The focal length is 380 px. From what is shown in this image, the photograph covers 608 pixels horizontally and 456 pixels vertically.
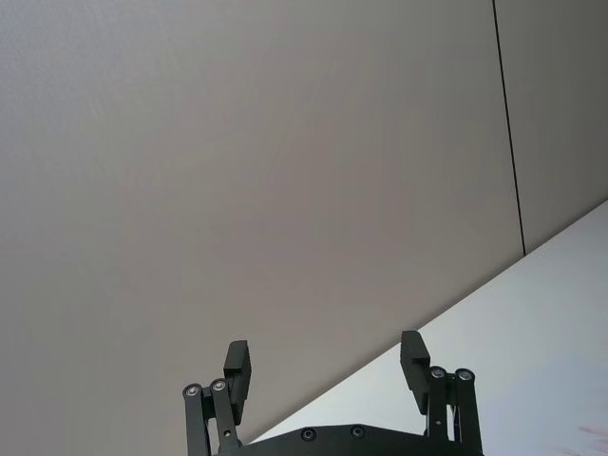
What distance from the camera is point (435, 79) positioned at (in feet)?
1.466

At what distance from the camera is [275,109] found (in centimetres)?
35.3

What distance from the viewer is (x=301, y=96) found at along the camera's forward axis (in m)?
0.364

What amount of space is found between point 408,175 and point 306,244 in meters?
0.155

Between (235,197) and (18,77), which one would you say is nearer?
(18,77)

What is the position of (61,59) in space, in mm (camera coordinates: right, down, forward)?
(-176, -118, 268)

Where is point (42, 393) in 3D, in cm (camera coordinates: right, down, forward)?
(-20.4, 13.3, 28.8)

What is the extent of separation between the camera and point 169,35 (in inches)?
11.84

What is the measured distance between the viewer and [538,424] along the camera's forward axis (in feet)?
1.025

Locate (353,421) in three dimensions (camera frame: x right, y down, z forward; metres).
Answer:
(0.048, 0.196, 0.366)

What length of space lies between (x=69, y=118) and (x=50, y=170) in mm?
41

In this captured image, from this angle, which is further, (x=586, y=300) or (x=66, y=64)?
(x=586, y=300)

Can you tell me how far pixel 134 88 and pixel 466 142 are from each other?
39.6 centimetres

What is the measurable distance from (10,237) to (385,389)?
0.362m

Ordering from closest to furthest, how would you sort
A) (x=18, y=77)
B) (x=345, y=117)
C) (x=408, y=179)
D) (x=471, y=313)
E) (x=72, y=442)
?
(x=18, y=77), (x=72, y=442), (x=345, y=117), (x=408, y=179), (x=471, y=313)

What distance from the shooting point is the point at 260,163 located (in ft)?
1.156

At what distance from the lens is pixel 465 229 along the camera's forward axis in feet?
1.661

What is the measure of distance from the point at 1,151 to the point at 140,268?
126 mm

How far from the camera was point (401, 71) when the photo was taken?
0.421 m

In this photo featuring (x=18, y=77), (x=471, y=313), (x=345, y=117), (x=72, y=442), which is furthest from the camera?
(x=471, y=313)

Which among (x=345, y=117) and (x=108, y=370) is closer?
(x=108, y=370)

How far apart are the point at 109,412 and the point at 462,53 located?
0.539 metres

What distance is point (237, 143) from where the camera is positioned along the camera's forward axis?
33.9 centimetres
